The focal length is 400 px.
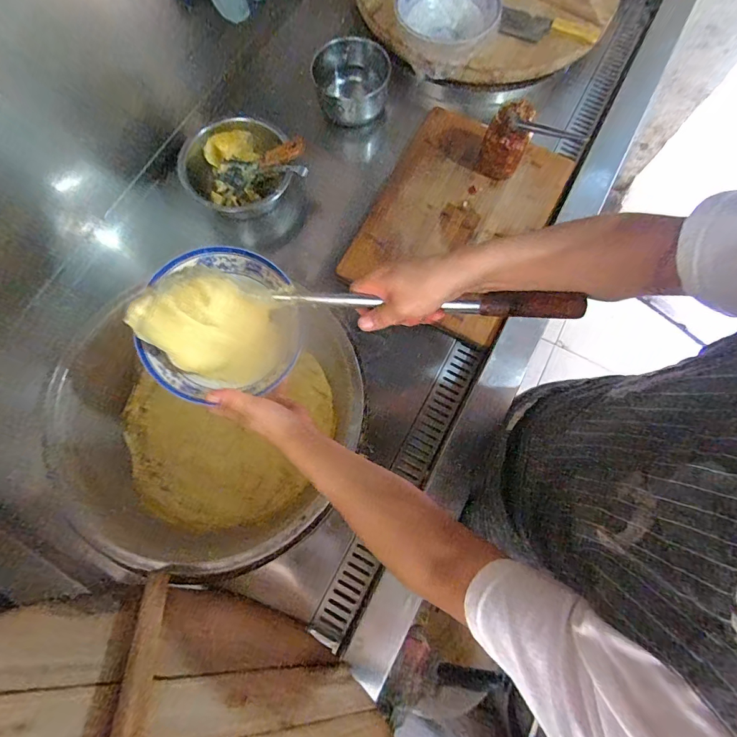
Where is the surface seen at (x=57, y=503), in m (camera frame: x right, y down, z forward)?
(-0.519, 0.225, 0.669)

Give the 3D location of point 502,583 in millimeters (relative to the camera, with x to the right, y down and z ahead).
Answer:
(104, 166, 309)

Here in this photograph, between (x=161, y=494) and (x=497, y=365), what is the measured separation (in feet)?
2.195

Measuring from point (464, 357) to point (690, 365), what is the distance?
0.431 metres

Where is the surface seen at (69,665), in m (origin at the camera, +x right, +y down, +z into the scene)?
(-0.324, 0.322, 0.435)

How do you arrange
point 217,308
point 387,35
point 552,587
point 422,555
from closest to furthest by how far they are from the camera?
point 552,587 → point 422,555 → point 217,308 → point 387,35

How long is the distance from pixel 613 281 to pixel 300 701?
0.592 m

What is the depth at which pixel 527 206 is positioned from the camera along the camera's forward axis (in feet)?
2.578

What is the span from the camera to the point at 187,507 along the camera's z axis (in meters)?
0.771

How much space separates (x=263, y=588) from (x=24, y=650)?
30.1 centimetres

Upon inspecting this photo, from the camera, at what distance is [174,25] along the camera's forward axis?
2.412ft

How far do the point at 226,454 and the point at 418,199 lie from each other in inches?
24.84

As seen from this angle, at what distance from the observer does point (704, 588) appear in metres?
0.198

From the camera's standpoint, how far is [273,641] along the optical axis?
553mm

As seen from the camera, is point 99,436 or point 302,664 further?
point 99,436

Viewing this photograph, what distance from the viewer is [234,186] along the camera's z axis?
0.782m

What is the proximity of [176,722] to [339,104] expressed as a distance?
0.985 m

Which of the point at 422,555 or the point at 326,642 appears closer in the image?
the point at 422,555

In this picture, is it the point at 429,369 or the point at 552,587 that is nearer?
the point at 552,587

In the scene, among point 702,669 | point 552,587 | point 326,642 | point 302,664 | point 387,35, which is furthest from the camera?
point 387,35

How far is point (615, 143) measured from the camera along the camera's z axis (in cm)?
143.1

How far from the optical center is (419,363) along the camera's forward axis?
714mm

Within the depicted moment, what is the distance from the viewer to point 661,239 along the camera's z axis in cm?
36.0
